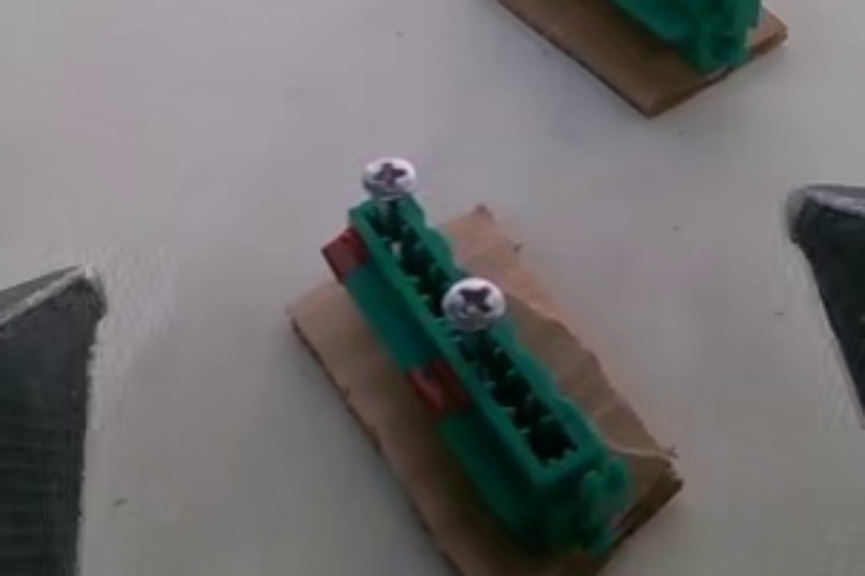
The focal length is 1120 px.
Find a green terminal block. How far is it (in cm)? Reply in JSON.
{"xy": [542, 465], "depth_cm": 11.0}
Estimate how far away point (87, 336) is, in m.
0.109
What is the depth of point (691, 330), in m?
0.136
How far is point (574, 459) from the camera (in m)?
0.108
